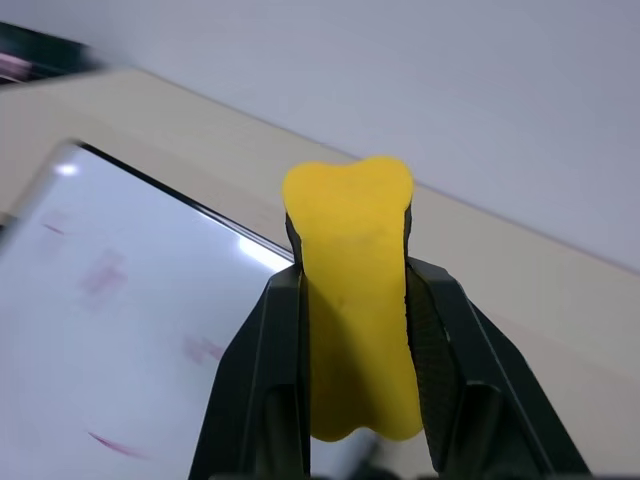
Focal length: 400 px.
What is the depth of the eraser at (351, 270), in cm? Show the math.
Real size ≈ 6.2 cm
Opposite edges: (347, 165), (357, 427)
Apparent size = √((357 - 347)² + (427 - 165)²) = 262 px
Distance = focal length × real size / apparent size = 400 × 6.2 / 262 = 9.5 cm
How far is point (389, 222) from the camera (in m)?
0.10
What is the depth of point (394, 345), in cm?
8.7
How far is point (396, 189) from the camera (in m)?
0.10
